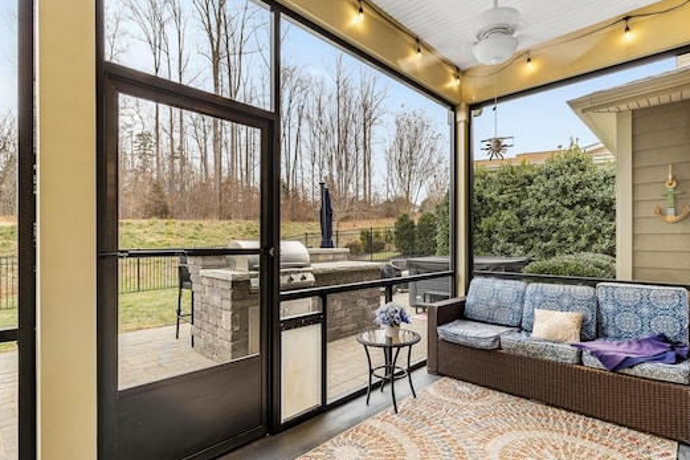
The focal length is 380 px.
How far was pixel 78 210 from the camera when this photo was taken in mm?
1878

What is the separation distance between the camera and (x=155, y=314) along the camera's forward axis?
2.27m

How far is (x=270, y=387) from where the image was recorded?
274cm

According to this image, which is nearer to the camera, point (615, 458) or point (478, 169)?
point (615, 458)

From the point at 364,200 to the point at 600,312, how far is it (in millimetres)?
2437

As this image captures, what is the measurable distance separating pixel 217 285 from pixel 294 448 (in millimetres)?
1213

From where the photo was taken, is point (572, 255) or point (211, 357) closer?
point (211, 357)

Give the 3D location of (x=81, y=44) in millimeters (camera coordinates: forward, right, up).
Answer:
(1892, -1238, 871)

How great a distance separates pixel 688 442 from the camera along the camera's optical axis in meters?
2.44

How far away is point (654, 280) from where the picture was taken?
349 cm

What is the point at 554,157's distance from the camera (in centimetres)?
409

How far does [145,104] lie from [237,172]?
2.14 feet

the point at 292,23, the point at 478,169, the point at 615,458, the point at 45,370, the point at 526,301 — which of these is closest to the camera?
the point at 45,370

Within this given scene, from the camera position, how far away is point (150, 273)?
224 cm

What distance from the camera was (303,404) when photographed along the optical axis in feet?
9.74

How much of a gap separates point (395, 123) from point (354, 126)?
0.68 meters

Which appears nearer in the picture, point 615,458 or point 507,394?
point 615,458

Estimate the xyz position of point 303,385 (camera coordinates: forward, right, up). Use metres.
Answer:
(2.98, -0.32, -1.22)

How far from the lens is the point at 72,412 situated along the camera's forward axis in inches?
71.7

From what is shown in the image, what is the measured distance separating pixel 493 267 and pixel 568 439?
225 centimetres

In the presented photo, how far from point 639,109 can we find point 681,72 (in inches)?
18.3

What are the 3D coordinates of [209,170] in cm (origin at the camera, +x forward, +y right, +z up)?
(252, -87, 38)

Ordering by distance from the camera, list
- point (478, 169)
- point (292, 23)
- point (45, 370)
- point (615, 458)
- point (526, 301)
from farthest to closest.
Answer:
1. point (478, 169)
2. point (526, 301)
3. point (292, 23)
4. point (615, 458)
5. point (45, 370)
